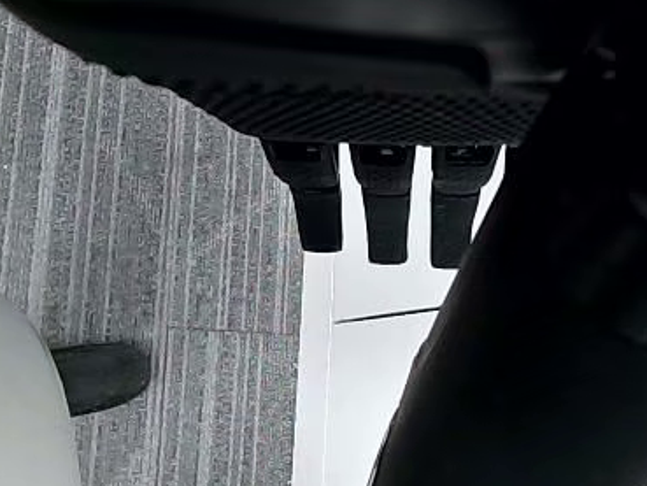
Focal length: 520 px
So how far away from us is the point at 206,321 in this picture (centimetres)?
65.8
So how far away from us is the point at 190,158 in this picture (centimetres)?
68.7
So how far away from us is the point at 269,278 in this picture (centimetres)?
69.3
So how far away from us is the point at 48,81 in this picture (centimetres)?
65.5
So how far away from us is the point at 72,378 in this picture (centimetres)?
56.5
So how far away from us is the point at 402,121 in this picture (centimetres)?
8.2
